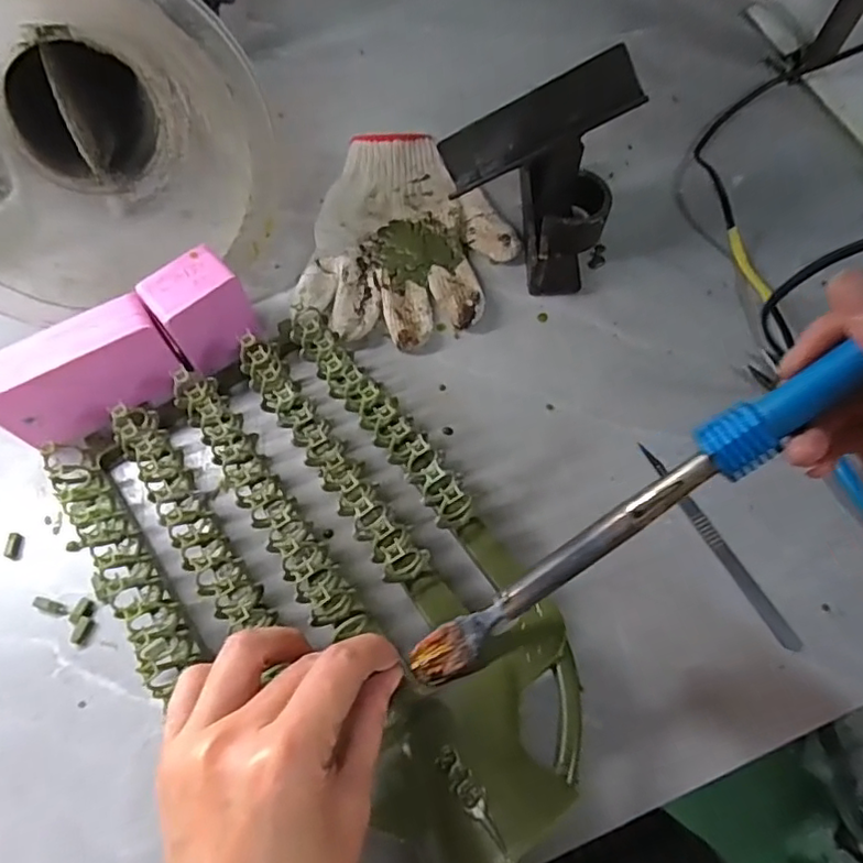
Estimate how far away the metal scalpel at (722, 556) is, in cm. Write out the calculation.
Edges: (638, 442), (797, 650)
Physical span ~ 16.1 cm
Span in the image = sqrt((797 - 638)**2 + (650 - 442)**2) = 262 px
Focal length ~ 630 px
Distance = focal length * physical span / span in the image = 630 * 16.1 / 262 = 38.7 cm
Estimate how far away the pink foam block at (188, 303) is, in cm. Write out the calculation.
Edges: (167, 264), (235, 361)
Physical span ~ 8.0 cm
Span in the image = sqrt((235 - 167)**2 + (361 - 264)**2) = 118 px
Distance = focal length * physical span / span in the image = 630 * 8.0 / 118 = 42.7 cm
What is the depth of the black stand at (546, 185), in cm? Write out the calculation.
Edges: (457, 195), (644, 93)
Physical span ~ 14.9 cm
Span in the image = sqrt((644 - 457)**2 + (195 - 93)**2) = 213 px
Distance = focal length * physical span / span in the image = 630 * 14.9 / 213 = 44.1 cm
